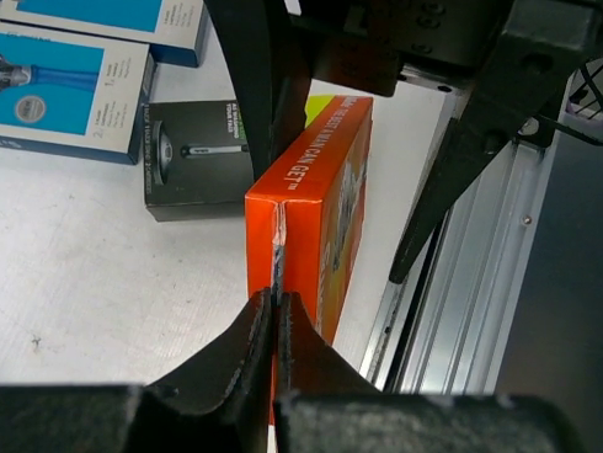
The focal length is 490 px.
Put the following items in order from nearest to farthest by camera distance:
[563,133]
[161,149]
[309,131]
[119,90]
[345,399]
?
[345,399] < [309,131] < [161,149] < [119,90] < [563,133]

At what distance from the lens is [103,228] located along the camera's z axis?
1.504 ft

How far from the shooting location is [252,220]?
0.154 metres

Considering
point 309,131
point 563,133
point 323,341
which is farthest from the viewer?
point 563,133

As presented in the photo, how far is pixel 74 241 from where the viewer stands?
0.453 m

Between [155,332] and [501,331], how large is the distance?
33.2 cm

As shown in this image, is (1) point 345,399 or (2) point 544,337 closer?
(1) point 345,399

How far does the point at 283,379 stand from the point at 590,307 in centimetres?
50.3

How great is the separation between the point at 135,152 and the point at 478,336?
376 mm

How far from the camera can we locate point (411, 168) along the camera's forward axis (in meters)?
0.500

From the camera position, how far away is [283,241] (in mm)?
146

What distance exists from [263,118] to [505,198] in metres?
0.394

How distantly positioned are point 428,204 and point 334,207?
0.118ft

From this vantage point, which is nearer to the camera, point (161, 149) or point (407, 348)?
point (161, 149)

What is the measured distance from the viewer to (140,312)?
444mm

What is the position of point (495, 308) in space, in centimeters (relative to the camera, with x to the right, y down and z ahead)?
(19.1, 8.1, 47.5)

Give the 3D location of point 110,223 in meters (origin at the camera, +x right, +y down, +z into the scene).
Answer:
(-0.183, -0.003, 0.460)

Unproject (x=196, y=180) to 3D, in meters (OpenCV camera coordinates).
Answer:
(-0.091, -0.040, 0.420)

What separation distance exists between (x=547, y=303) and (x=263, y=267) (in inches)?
16.48

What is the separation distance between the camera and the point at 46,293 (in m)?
0.440

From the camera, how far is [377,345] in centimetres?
45.6

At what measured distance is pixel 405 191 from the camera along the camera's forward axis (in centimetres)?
49.3

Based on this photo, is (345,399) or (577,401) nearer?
(345,399)
